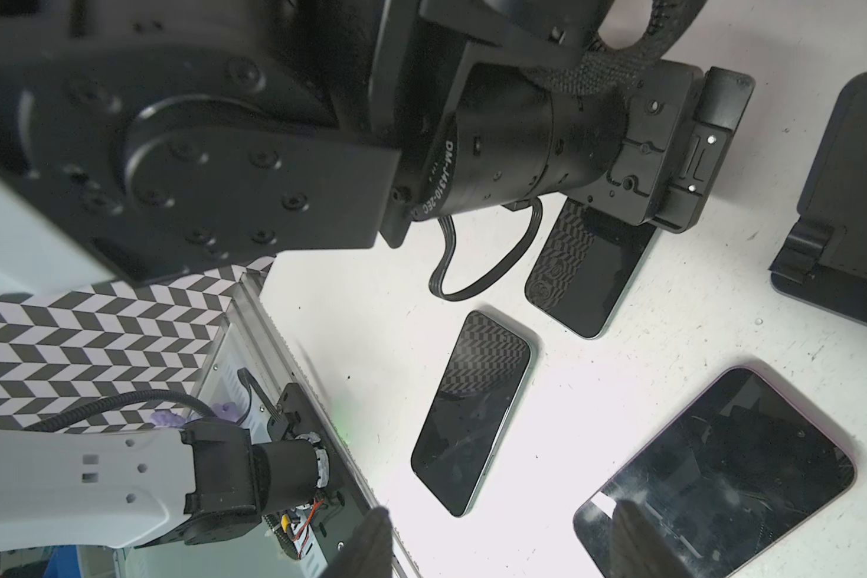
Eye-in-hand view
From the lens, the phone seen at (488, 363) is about thirty-two centimetres away.
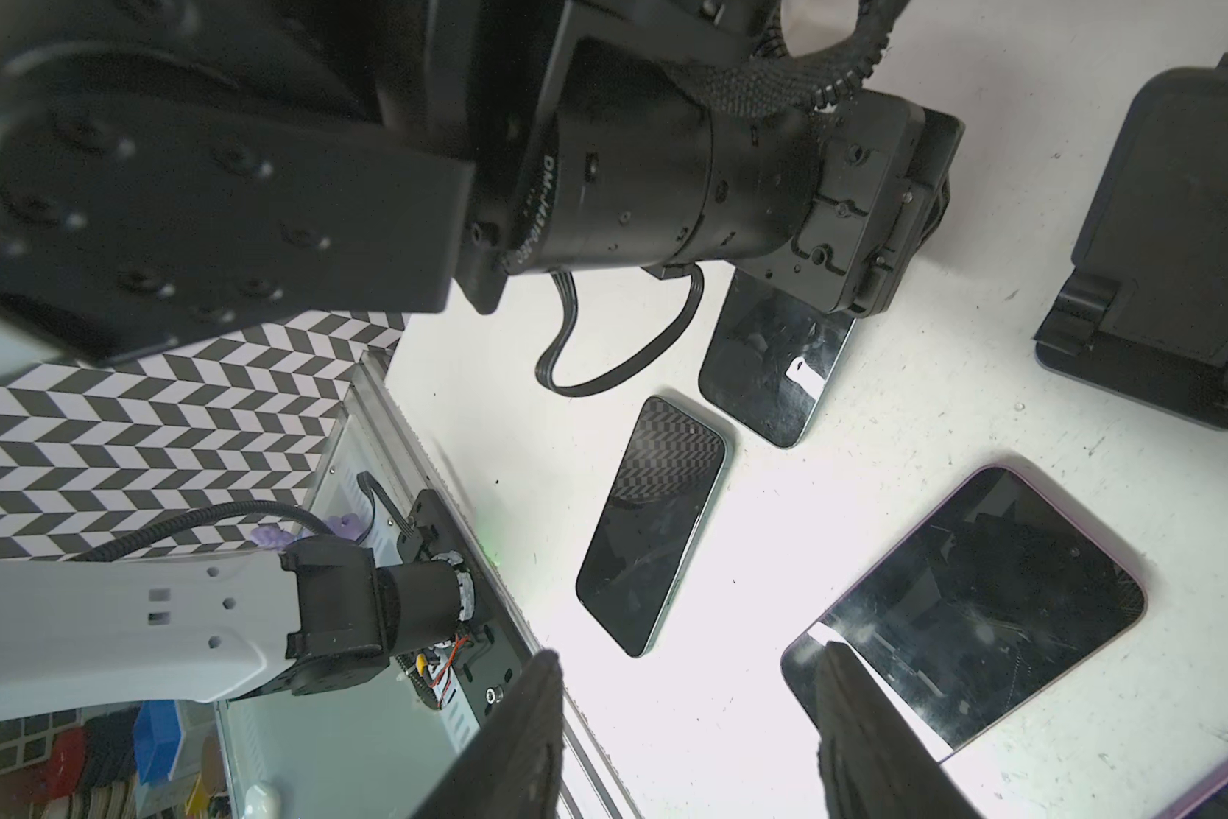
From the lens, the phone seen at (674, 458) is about thirty-one centimetres away.
